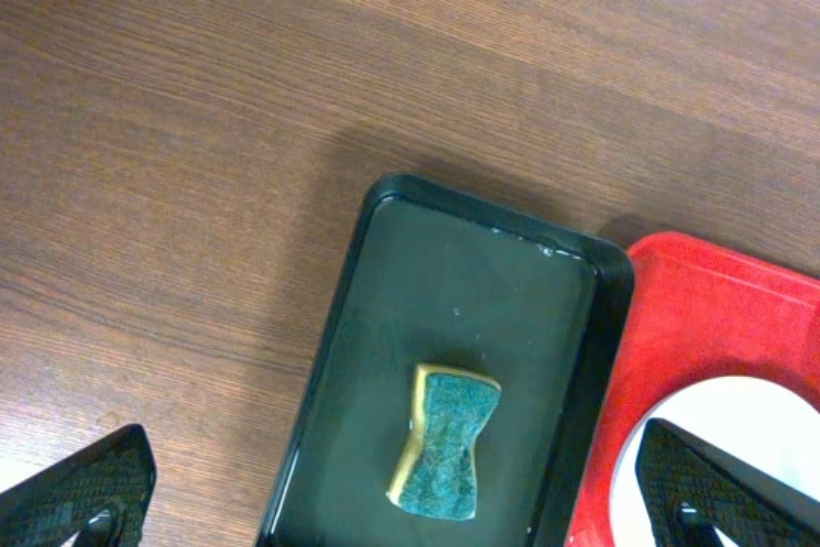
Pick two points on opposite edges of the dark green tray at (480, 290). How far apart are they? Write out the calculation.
Real size ≈ 18.9 cm
Opposite edges: (318, 355), (590, 442)
Size in pixels = √((590 − 318)² + (442 − 355)²) = 286 px
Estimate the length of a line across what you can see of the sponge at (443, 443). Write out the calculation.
Real size ≈ 9.4 cm
Opposite edges: (428, 517), (459, 370)
Size in pixels = √((459 − 428)² + (517 − 370)²) = 150 px
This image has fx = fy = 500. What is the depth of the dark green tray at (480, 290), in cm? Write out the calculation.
Depth = focal length × real size / size in pixels = 500 × 18.9 / 286 = 33.0 cm
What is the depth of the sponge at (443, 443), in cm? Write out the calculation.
Depth = focal length × real size / size in pixels = 500 × 9.4 / 150 = 31.3 cm
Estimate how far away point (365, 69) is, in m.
0.357
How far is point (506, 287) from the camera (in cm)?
35.3
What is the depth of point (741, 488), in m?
0.068
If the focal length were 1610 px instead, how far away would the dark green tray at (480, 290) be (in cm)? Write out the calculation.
Depth = focal length × real size / size in pixels = 1610 × 18.9 / 286 = 106.4 cm
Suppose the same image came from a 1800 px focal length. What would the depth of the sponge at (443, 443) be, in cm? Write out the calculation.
Depth = focal length × real size / size in pixels = 1800 × 9.4 / 150 = 112.8 cm
